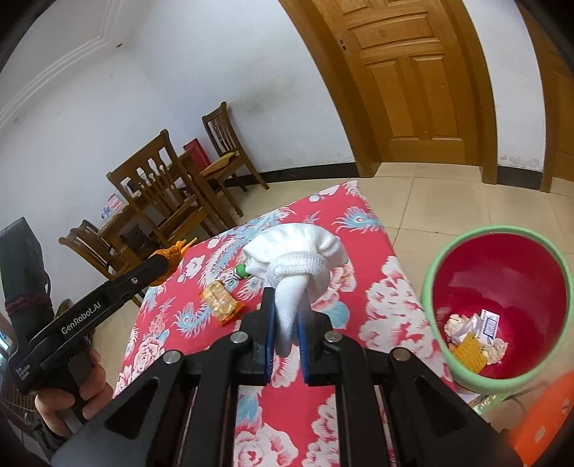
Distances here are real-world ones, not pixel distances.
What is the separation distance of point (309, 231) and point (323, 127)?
1.496 m

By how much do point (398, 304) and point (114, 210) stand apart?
208.5 cm

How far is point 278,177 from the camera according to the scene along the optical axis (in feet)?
6.657

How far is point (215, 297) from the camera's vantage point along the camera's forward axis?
339mm

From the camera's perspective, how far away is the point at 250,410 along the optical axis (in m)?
0.195

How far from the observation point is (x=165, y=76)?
1699 mm

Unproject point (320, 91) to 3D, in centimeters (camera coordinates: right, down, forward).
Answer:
(22.4, -94.0, 118.0)

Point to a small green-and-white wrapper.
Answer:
[240, 271]

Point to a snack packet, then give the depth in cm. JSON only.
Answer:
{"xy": [222, 304], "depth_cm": 32.4}

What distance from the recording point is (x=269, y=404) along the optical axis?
0.640 ft

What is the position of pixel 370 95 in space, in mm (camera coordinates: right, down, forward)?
(570, -955, 1180)

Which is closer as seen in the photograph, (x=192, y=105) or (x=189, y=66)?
(x=189, y=66)

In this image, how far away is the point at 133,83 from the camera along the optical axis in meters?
1.731

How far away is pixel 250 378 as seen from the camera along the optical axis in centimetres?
6.5

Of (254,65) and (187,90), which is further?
(187,90)

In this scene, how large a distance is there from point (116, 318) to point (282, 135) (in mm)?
2400

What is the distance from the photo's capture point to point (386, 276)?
256 mm

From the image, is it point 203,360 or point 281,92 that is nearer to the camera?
point 203,360

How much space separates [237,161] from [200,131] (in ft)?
2.636
